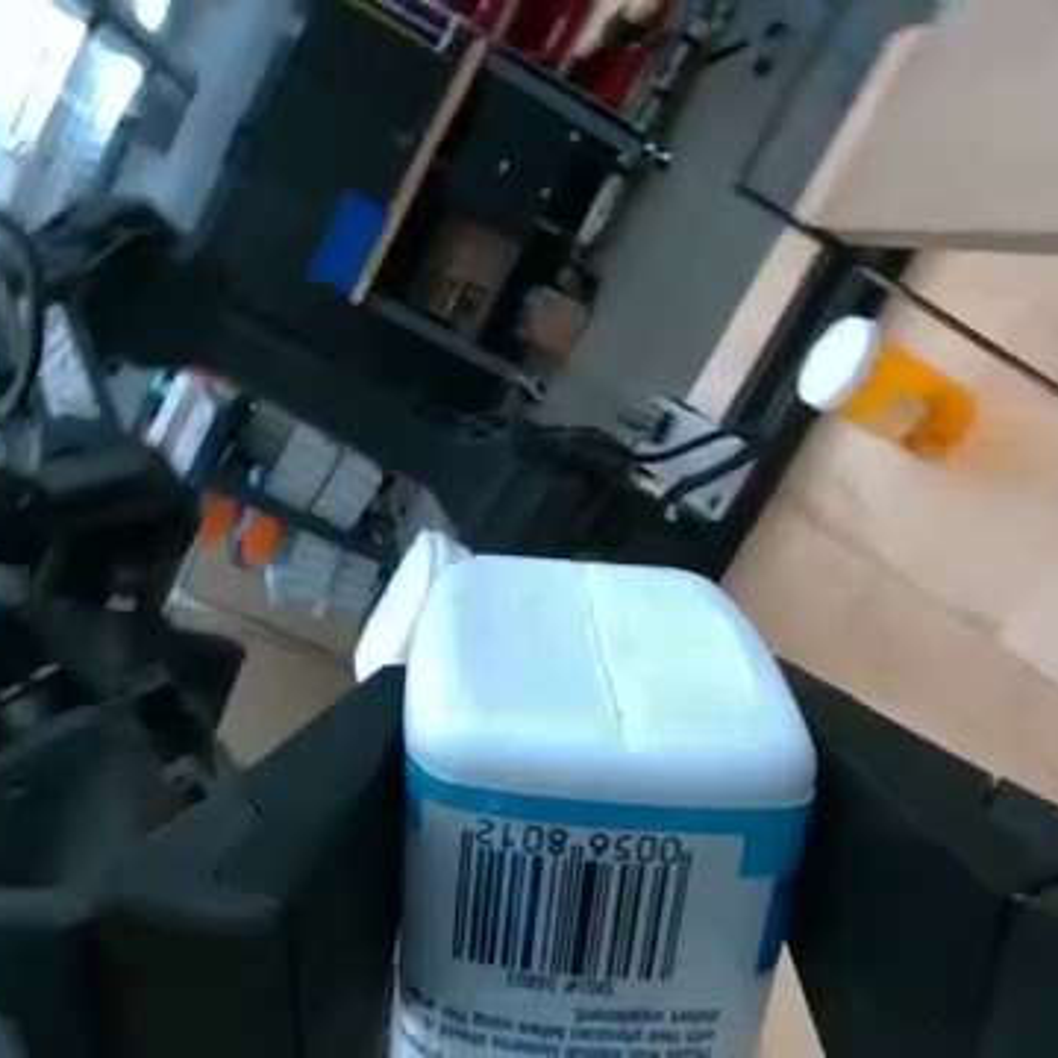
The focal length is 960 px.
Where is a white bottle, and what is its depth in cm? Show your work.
Pixel: (601, 809)
Edges: (407, 804), (807, 822)
Size in pixels = √((807 − 407)² + (822 − 804)²) = 400 px
Physical size ≈ 3.3 cm
Depth = focal length × physical size / size in pixels = 960 × 3.3 / 400 = 7.9 cm
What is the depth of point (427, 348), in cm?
401.1
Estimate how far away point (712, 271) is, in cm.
295.2
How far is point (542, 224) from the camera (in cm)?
383.7
